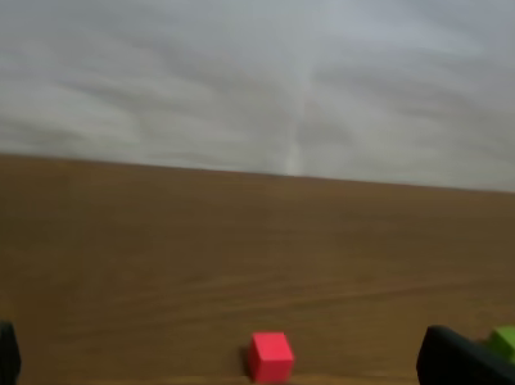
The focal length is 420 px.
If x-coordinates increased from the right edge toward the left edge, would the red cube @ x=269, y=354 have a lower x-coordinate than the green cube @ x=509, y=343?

no

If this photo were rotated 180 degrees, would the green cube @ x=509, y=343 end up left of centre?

yes

